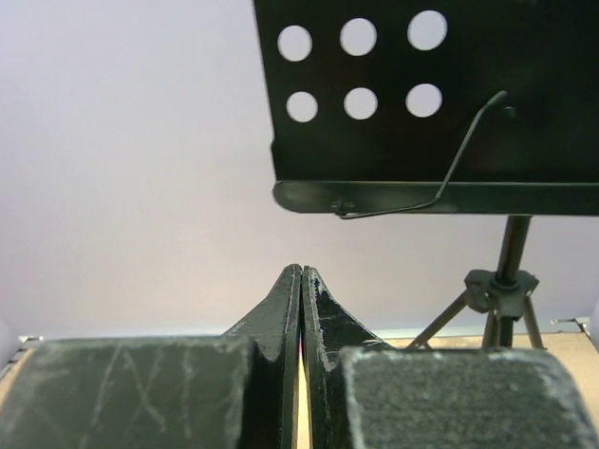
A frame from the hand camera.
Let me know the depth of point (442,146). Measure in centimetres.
Its depth is about 26.5 cm.

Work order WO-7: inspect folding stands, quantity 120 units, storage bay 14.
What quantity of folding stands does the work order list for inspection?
The work order lists 120 units.

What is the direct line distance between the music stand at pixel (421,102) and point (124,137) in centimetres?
Looks like 46.3 cm.

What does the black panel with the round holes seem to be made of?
It seems to be made of metal with a dark finish.

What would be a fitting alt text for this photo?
A black stand with round holes in its panel stands against a plain pale wall, seen past a pair of gripper fingers.

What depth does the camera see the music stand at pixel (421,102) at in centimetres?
Estimated at 25.4 cm.

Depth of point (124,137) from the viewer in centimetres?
56.0 cm from the camera.

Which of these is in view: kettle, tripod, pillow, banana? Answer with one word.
Tripod

